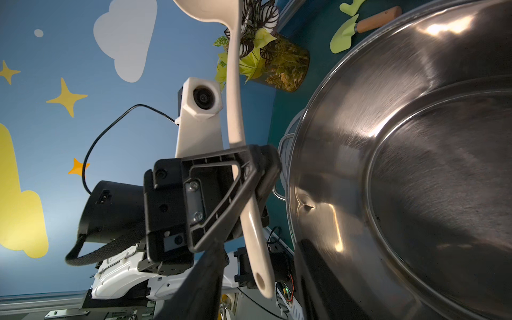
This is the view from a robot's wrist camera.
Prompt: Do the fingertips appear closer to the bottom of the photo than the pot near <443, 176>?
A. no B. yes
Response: B

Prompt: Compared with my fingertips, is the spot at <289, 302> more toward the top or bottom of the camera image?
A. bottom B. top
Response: A

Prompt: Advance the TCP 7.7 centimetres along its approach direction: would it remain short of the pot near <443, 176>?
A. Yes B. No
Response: A

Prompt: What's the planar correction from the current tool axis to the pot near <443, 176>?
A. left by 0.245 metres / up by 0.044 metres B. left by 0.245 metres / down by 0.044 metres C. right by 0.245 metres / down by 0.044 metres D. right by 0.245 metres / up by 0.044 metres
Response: C

